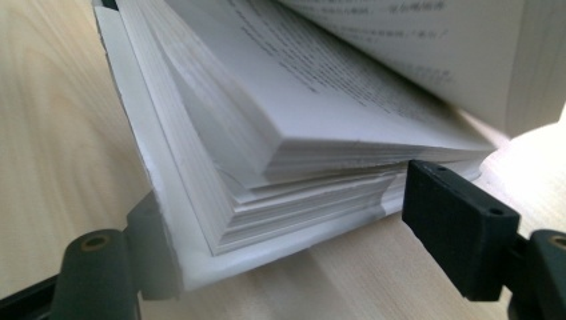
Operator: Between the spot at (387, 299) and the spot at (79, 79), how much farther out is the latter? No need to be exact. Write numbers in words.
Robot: Twenty-seven millimetres.
